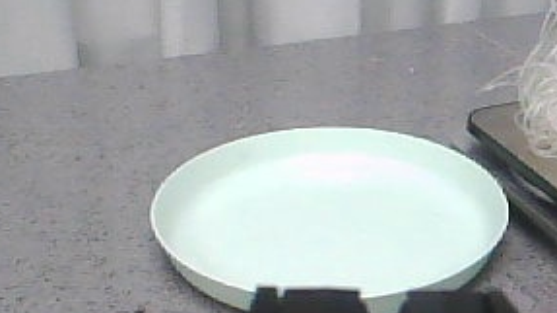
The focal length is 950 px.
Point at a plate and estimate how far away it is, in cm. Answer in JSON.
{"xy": [385, 216], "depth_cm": 51.4}
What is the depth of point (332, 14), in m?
0.80
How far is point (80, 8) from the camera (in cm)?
73.7
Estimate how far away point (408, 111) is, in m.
0.67
